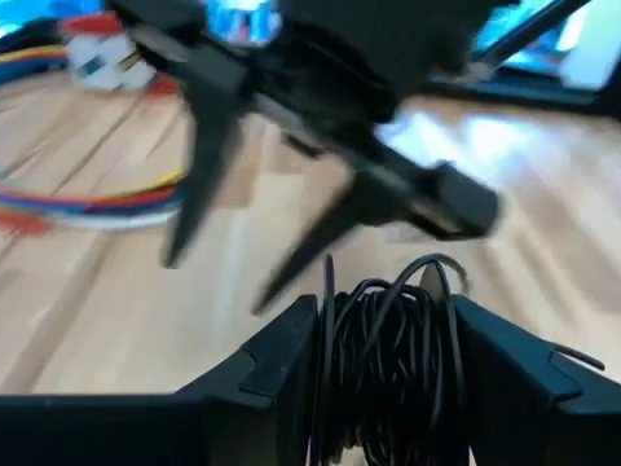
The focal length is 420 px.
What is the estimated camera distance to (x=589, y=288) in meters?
0.264

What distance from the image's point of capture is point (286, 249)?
0.883ft

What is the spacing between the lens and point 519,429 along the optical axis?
0.061 meters

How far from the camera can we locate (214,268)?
0.819ft

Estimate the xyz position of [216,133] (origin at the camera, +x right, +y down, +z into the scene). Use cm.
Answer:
(-3.7, -4.0, 17.1)

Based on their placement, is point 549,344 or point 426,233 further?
point 426,233

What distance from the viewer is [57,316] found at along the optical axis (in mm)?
214

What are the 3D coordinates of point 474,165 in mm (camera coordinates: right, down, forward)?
(156, -65, 390)

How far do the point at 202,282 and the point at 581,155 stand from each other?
0.419 m

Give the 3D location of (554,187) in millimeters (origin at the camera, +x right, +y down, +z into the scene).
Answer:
(225, -42, 372)

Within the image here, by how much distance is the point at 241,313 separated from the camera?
224 millimetres

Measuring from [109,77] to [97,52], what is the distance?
23 millimetres

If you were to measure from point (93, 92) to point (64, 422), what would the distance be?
1.545 ft

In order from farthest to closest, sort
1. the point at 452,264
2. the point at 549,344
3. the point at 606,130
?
the point at 606,130
the point at 452,264
the point at 549,344

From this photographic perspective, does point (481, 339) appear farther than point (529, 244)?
No

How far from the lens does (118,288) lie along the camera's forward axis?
232 millimetres

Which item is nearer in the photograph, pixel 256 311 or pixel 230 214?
pixel 256 311

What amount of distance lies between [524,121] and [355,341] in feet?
1.659

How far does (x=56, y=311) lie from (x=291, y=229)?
141mm

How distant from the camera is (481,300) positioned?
0.810 ft

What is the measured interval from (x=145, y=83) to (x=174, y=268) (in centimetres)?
28.1

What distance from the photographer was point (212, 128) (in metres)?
0.171

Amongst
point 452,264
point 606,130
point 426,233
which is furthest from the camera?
point 606,130
